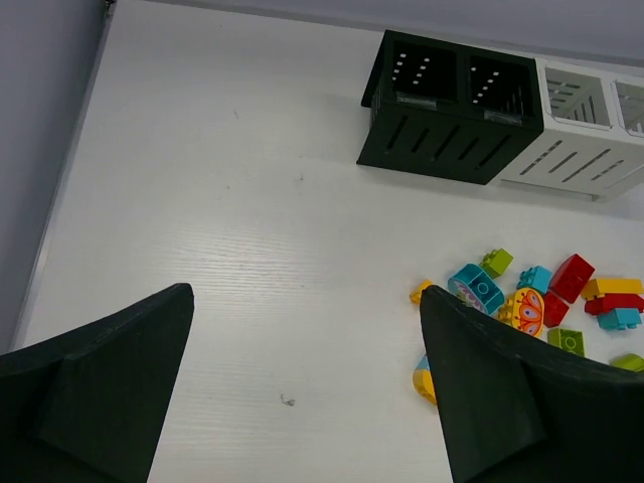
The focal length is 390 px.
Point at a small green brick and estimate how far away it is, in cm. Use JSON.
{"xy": [567, 339], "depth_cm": 47.0}
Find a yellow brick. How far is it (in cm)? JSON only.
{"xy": [598, 287], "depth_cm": 48.6}
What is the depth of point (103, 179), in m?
0.48
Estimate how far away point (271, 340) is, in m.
0.45
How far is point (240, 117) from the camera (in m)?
0.54
